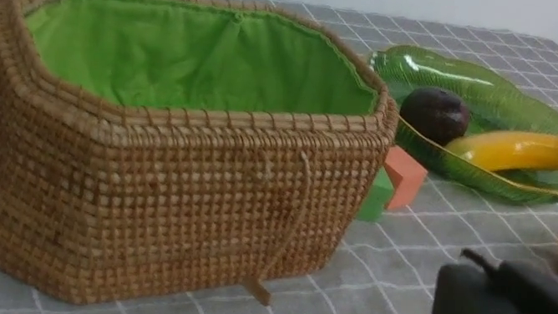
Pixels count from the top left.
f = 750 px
Euclidean distance point (309, 100) to point (36, 17) (centimetres): 21
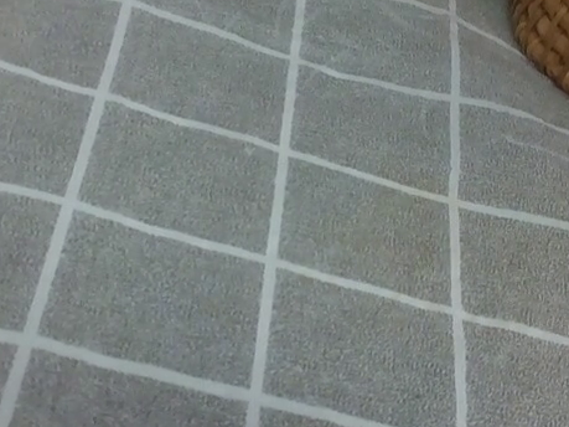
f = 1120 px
Euclidean distance point (172, 97) to point (44, 214) (centimetres): 6
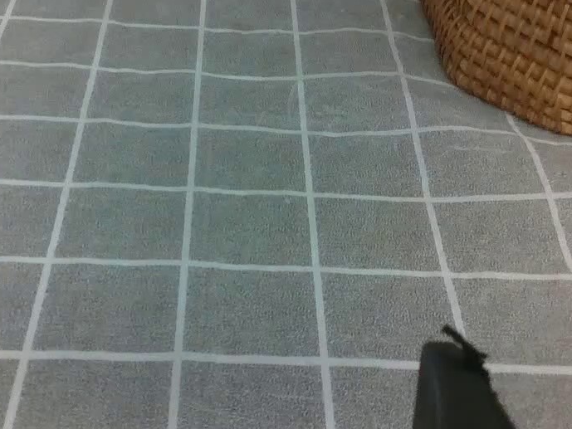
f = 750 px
Euclidean distance point (190, 406) to point (129, 215) (centimetres): 9
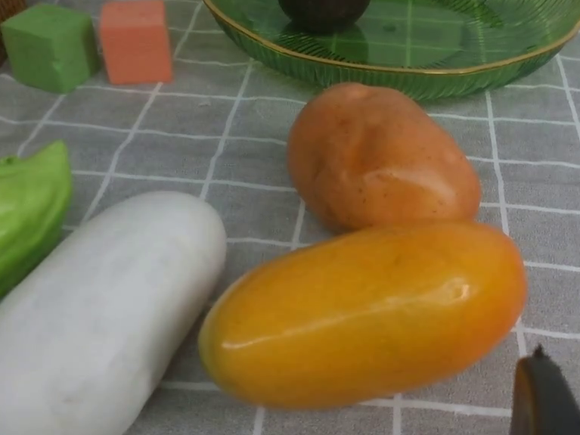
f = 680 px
Euclidean distance point (78, 355) to point (485, 191) (centimetres): 21
